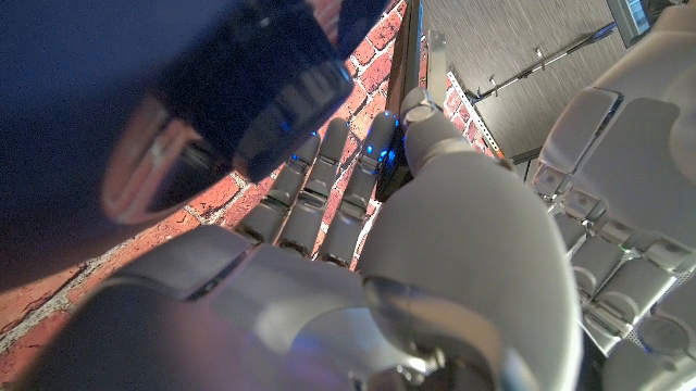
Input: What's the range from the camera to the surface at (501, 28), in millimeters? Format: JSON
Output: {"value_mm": 1540}
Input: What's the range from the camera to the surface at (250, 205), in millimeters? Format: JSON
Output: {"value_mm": 483}
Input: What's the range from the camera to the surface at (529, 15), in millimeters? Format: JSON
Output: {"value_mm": 1440}
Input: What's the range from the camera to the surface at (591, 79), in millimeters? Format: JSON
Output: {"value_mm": 1463}
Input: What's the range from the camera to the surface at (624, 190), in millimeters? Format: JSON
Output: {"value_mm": 129}
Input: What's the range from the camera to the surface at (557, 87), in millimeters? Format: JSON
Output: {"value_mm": 1564}
